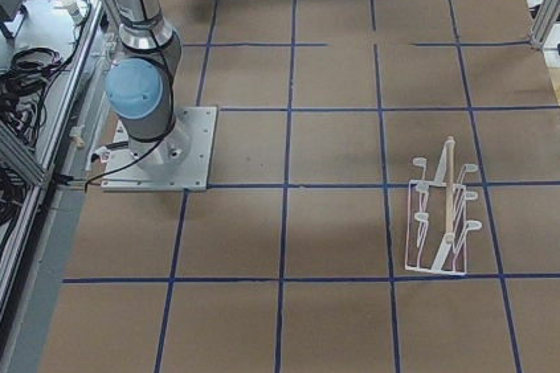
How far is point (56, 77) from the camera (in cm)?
225.5
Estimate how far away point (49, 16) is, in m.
2.44
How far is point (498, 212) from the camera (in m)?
1.14
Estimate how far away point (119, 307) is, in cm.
103.0
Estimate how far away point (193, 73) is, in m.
1.36
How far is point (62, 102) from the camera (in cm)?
217.5
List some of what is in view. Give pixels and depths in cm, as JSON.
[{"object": "white wire cup rack", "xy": [437, 226], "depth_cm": 111.8}]
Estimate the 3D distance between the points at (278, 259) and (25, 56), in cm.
198.6
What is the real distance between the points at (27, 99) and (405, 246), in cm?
191.1
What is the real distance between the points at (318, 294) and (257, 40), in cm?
79.9
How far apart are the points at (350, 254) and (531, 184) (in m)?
0.48
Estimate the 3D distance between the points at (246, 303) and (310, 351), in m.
0.17
